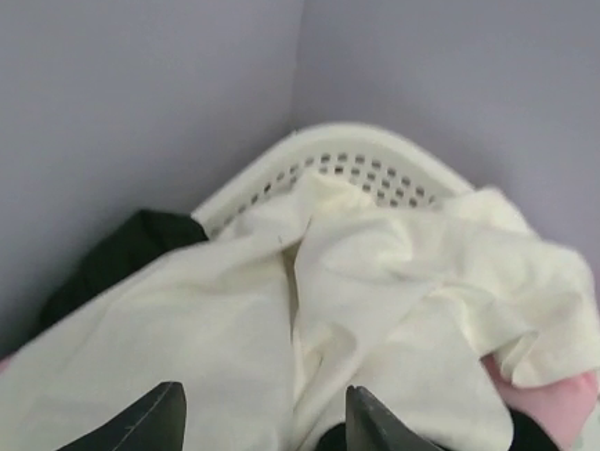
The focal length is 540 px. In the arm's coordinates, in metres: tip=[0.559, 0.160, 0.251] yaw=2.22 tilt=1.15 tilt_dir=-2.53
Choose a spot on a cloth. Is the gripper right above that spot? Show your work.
Cloth: at (326, 291)
Where the gripper would land: (254, 432)
Error right in the picture ≈ 0.039 m
Error up in the picture ≈ 0.078 m
Picture right, in the arm's axes = (cos(yaw), sin(yaw)) = (cos(2.22), sin(2.22)) = (-0.605, 0.797)
Picture up, in the arm's axes = (-sin(yaw), cos(yaw)) = (-0.797, -0.605)
Move = error right × picture right + error up × picture up = 0.039 × (-0.605, 0.797) + 0.078 × (-0.797, -0.605) = (-0.086, -0.016) m
Target = tip + move = (0.559, 0.160) + (-0.086, -0.016) = (0.473, 0.144) m
Length of the move = √((-0.086)² + (-0.016)²) = 0.087 m
Lined up (within 0.02 m)? 0.087 ≥ 0.02, so no
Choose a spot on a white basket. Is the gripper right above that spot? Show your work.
White basket: at (385, 163)
Where the gripper would land: (254, 432)
Error right in the picture ≈ 0.083 m
Error up in the picture ≈ 0.173 m
Picture right, in the arm's axes = (cos(yaw), sin(yaw)) = (cos(2.22), sin(2.22)) = (-0.605, 0.797)
Picture up, in the arm's axes = (-sin(yaw), cos(yaw)) = (-0.797, -0.605)
Move = error right × picture right + error up × picture up = 0.083 × (-0.605, 0.797) + 0.173 × (-0.797, -0.605) = (-0.188, -0.039) m
Target = tip + move = (0.559, 0.160) + (-0.188, -0.039) = (0.371, 0.121) m
Length of the move = √((-0.188)² + (-0.039)²) = 0.192 m
Lined up (within 0.02 m)? 0.192 ≥ 0.02, so no
